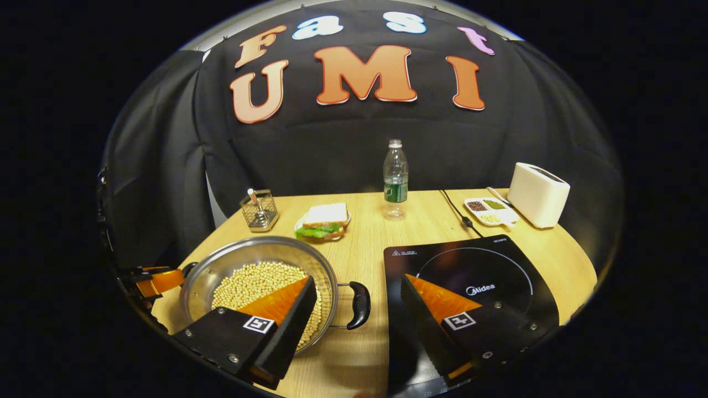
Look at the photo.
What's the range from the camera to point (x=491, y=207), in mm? 413
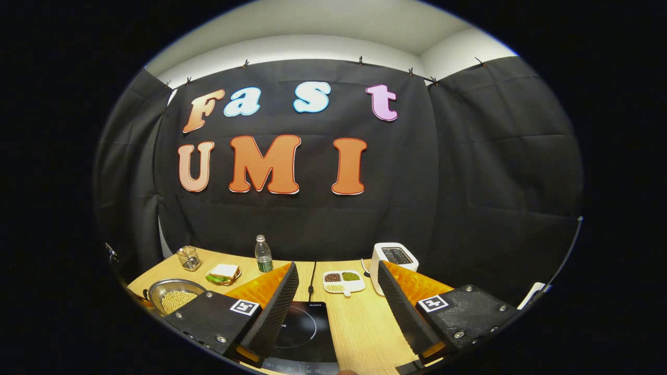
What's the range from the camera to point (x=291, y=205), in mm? 774
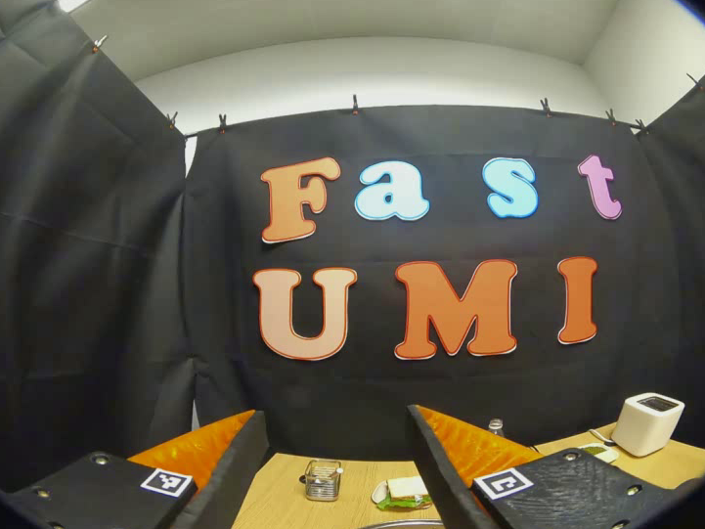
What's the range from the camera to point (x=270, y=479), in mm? 595
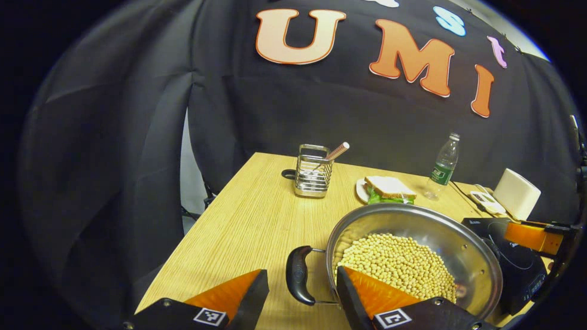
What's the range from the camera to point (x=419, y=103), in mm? 567
